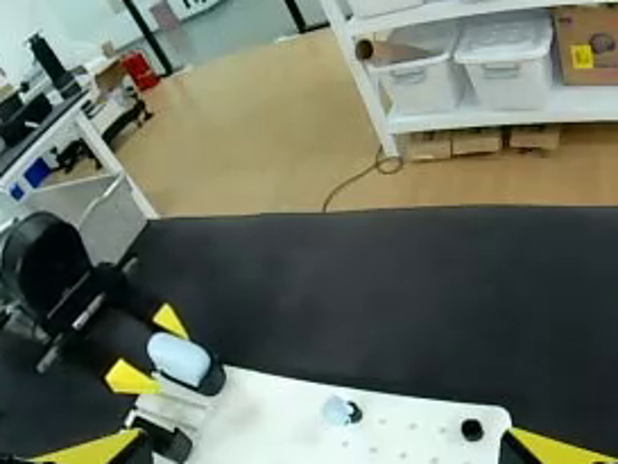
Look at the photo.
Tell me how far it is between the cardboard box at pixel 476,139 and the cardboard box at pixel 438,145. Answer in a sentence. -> The estimated distance from the cardboard box at pixel 438,145 to the cardboard box at pixel 476,139 is 0.155 metres.
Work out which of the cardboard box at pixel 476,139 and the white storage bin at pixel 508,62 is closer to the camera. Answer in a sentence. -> In this photo, of the cardboard box at pixel 476,139 and the white storage bin at pixel 508,62, the one closer to the camera is the white storage bin.
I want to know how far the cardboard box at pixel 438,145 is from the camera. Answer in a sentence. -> The range from the camera to the cardboard box at pixel 438,145 is 1.739 metres.
